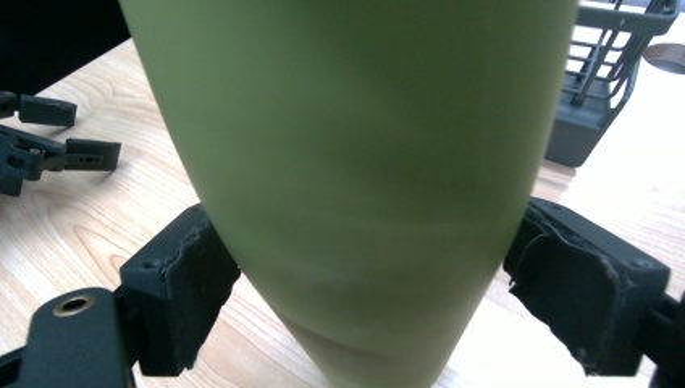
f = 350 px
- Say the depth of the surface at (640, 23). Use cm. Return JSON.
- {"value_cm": 17.2}
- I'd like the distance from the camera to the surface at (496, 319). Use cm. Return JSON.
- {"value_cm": 18.9}
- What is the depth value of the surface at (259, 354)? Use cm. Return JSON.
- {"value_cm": 19.2}
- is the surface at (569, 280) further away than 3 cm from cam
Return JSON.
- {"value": true}
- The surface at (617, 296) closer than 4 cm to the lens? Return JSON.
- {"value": false}
